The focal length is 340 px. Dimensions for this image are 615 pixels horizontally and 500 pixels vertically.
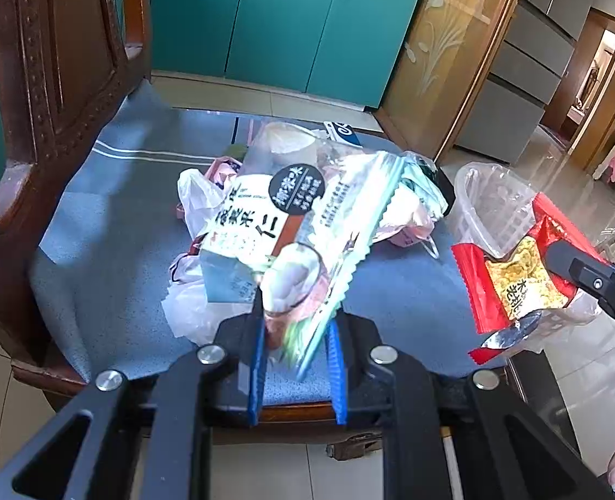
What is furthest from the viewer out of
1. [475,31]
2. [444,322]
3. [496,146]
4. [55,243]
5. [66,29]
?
[496,146]

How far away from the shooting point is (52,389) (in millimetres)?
168

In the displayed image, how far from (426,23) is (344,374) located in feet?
5.534

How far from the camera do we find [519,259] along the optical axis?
0.556 feet

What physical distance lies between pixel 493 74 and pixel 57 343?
1.955 m

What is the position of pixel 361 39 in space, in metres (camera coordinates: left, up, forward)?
(-0.275, 1.018, 1.390)

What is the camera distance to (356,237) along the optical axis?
101 mm

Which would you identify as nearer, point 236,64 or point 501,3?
point 501,3

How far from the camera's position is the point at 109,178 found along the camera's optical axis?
0.301 meters

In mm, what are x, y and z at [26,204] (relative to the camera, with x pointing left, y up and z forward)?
(174, 22, 153)

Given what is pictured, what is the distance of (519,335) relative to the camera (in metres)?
0.168

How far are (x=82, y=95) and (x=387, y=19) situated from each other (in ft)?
5.233

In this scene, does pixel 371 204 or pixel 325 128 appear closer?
pixel 371 204

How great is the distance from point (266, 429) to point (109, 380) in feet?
0.634

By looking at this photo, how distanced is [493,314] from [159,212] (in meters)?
0.286

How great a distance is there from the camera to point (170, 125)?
0.393m

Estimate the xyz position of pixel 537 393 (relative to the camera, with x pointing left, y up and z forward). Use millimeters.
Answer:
(-672, -443, 749)

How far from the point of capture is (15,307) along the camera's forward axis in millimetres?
141

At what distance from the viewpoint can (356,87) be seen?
5.230 ft

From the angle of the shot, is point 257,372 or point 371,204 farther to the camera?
point 371,204

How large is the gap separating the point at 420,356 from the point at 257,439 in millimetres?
154

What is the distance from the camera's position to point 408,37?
4.625 ft

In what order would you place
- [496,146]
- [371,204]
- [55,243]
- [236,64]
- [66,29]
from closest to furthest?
[371,204], [66,29], [55,243], [236,64], [496,146]
